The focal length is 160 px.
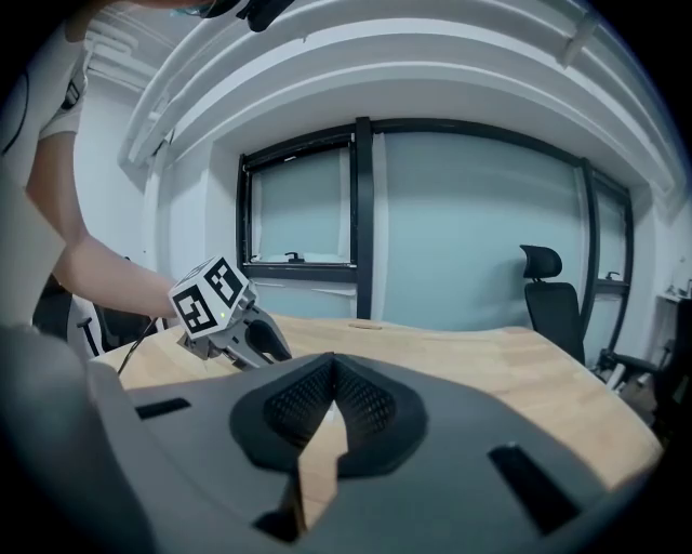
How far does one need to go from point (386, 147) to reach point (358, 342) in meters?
0.983

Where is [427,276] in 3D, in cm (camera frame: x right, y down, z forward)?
(45.4, 0.4, 81.3)

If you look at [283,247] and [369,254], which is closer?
[369,254]

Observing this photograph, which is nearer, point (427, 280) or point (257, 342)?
point (257, 342)

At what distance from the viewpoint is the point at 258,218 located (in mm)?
1046

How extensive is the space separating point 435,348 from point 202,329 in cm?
51.4

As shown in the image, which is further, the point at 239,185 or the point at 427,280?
the point at 239,185

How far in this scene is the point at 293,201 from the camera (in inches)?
37.62

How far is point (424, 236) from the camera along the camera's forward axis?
0.788 m

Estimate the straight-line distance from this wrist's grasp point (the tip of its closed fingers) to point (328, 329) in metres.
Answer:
0.460

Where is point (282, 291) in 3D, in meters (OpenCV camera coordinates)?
(-0.399, 0.106, 1.052)

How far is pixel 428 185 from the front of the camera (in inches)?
29.01

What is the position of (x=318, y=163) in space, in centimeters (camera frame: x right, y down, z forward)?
(-14.5, -67.7, 87.1)

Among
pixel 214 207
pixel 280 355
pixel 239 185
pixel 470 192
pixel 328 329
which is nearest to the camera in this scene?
pixel 280 355

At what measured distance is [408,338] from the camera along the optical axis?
47.1cm

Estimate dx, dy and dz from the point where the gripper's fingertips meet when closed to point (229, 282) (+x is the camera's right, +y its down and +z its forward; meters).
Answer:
(-0.145, -0.043, 0.089)

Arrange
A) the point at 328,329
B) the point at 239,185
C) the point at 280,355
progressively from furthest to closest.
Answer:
the point at 239,185, the point at 328,329, the point at 280,355

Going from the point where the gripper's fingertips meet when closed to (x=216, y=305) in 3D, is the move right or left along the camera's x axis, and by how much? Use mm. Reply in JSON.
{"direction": "left", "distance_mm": 136}

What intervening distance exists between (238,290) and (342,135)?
96.8 centimetres

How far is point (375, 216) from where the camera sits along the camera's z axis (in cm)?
84.4

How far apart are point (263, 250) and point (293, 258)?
0.270 metres

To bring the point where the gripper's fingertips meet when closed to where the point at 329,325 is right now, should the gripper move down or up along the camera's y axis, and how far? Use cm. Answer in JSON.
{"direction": "down", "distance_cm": 12.6}

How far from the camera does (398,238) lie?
0.829 metres

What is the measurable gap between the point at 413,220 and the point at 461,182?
0.342 meters

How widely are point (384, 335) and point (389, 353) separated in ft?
0.300

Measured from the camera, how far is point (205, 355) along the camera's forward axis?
7.05 inches

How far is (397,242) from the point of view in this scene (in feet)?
2.737
